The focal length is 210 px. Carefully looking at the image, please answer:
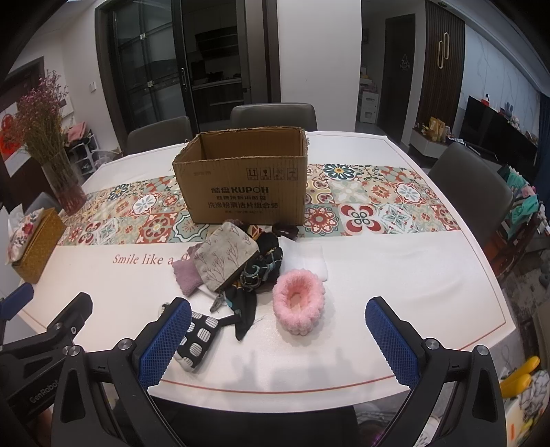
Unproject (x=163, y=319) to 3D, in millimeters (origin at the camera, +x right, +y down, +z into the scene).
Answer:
(-53, 38, 83)

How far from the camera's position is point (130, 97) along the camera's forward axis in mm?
1266

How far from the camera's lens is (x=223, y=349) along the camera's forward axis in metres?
0.260

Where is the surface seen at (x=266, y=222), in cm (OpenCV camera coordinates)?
(-2.3, -2.9, 41.4)

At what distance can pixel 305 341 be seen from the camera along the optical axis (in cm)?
26.7

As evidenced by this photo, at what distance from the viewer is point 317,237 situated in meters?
0.397

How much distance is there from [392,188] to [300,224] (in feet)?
0.981

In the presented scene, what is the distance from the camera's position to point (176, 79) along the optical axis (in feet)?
4.067

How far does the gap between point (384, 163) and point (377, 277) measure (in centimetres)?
45.1

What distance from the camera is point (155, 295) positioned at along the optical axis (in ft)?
1.046

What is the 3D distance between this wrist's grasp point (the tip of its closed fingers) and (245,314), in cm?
18.0

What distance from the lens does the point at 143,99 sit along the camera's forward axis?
1.323m

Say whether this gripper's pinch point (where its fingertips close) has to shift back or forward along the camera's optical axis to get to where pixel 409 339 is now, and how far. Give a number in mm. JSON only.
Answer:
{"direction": "back", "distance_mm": 62}

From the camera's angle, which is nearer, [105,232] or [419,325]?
[419,325]

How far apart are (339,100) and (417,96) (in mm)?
1545

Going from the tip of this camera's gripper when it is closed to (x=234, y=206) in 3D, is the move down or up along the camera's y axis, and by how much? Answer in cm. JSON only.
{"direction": "up", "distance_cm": 9.3}

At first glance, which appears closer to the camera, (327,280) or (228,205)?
(327,280)

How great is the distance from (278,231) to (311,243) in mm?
64

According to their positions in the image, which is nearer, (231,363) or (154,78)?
(231,363)

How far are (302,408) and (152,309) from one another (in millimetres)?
279

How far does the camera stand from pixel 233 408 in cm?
20.2

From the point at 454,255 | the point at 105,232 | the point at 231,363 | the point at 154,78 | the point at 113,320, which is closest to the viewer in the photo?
the point at 231,363

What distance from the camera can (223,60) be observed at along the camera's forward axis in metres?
2.630

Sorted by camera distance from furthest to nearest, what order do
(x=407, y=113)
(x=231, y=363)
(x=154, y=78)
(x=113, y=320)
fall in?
(x=407, y=113) → (x=154, y=78) → (x=113, y=320) → (x=231, y=363)

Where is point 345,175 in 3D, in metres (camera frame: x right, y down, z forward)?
(0.187, -0.169, 0.547)

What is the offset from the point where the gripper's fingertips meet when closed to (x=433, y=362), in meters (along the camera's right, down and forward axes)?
(0.056, 0.009, -0.078)

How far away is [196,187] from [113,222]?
1.098 feet
